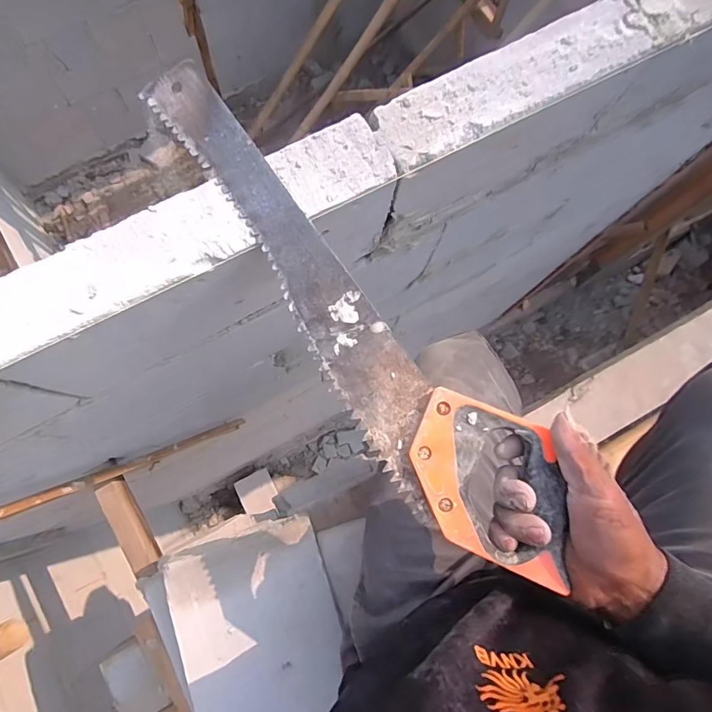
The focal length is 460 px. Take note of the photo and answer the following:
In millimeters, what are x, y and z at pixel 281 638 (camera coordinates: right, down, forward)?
(-96, 361, 566)

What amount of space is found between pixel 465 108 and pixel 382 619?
511mm

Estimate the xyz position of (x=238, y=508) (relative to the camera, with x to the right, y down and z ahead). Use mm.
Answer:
(-710, 913, 2663)

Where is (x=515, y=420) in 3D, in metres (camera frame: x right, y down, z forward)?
(0.124, 0.051, 0.362)

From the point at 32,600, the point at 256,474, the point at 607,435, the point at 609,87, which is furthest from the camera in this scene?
the point at 256,474

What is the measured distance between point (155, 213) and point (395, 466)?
0.308 m

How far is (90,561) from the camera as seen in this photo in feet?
4.961

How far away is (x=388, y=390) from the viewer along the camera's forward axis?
1.254 ft

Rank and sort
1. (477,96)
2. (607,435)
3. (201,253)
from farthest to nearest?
(607,435) → (477,96) → (201,253)

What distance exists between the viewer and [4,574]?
1116 millimetres

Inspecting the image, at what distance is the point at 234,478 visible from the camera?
2625 millimetres

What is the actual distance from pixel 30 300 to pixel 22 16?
2491mm

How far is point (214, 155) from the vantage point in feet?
1.382

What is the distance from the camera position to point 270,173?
418mm

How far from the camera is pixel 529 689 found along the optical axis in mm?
270

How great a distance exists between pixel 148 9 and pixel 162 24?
76mm

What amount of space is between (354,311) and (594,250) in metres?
2.392

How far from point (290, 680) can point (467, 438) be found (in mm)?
426

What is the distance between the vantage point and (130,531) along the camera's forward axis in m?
0.820

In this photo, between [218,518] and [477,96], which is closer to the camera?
[477,96]

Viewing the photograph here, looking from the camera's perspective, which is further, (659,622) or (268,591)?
(268,591)

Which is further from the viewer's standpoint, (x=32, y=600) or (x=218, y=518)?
(x=218, y=518)

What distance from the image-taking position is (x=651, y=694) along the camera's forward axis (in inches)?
9.42
